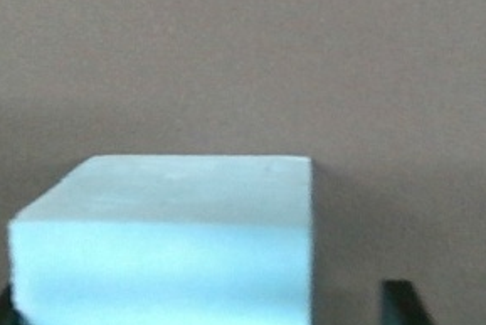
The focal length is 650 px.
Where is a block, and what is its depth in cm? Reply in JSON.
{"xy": [163, 266], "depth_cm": 12.8}
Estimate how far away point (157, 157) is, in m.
0.183
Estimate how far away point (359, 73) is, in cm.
17.9
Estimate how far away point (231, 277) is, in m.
0.128
